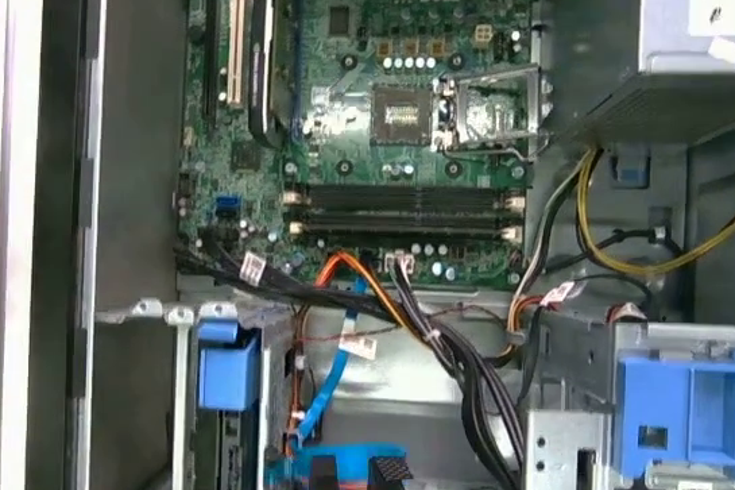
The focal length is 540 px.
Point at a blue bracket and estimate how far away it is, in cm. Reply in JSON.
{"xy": [229, 348], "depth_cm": 24.7}
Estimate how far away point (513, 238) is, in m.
0.346
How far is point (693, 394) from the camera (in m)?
0.208
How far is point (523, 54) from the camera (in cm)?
36.3
